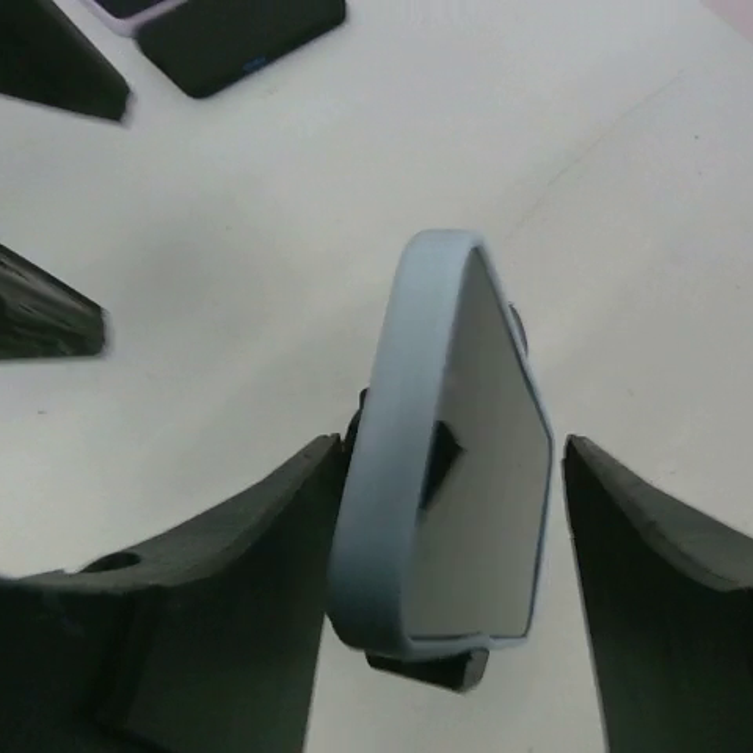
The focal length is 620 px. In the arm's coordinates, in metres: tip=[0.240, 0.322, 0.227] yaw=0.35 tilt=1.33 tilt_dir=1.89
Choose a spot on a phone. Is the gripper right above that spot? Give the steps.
Phone: at (209, 43)
Going straight down, the gripper lands at: (401, 571)
Offset right in the picture ≈ -0.157 m
Offset up in the picture ≈ 0.364 m
Picture right, in the arm's axes = (cos(yaw), sin(yaw)) = (cos(0.35), sin(0.35)) = (0.939, 0.343)
Picture up, in the arm's axes = (-sin(yaw), cos(yaw)) = (-0.343, 0.939)
Move = offset right × picture right + offset up × picture up = -0.157 × (0.939, 0.343) + 0.364 × (-0.343, 0.939) = (-0.272, 0.288) m
Goal = tip + move = (0.240, 0.322) + (-0.272, 0.288) = (-0.032, 0.610) m
Distance to move = √((-0.272)² + 0.288²) = 0.396 m
Lined up (within 0.02 m)? 0.396 ≥ 0.02, so no
